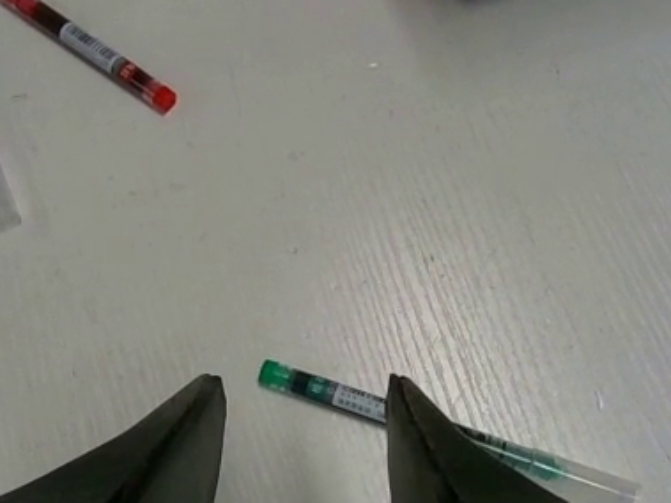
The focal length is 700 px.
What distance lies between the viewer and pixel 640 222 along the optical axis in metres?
0.279

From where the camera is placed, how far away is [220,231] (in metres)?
0.280

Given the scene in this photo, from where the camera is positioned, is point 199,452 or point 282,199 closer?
point 199,452

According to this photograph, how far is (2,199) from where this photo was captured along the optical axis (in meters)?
0.287

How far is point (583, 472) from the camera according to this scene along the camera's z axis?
0.792 ft

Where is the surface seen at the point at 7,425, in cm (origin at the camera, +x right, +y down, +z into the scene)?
(-12.3, 6.5, 25.4)

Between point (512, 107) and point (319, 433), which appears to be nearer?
point (319, 433)

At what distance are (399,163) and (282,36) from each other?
7.9 centimetres

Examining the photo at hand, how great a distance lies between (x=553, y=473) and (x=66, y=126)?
240 millimetres

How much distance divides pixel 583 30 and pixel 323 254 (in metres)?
0.153

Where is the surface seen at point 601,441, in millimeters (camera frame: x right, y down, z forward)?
(98, 70, 249)

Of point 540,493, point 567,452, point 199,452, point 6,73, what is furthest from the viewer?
point 6,73

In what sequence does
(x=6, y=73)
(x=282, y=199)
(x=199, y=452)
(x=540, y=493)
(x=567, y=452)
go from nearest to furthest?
(x=540, y=493) → (x=199, y=452) → (x=567, y=452) → (x=282, y=199) → (x=6, y=73)

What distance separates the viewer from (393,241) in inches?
10.93

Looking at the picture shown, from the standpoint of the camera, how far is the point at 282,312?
0.268 m

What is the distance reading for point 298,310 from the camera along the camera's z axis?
0.268m

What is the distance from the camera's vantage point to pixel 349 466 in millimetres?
247

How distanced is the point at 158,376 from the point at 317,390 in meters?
0.061

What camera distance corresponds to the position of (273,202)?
0.284 m

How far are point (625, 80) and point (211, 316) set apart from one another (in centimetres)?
20.0

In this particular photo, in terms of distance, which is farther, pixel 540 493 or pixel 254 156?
pixel 254 156

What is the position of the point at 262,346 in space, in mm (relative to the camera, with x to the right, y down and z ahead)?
(-28, 36, 263)

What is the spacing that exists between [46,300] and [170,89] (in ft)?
0.339
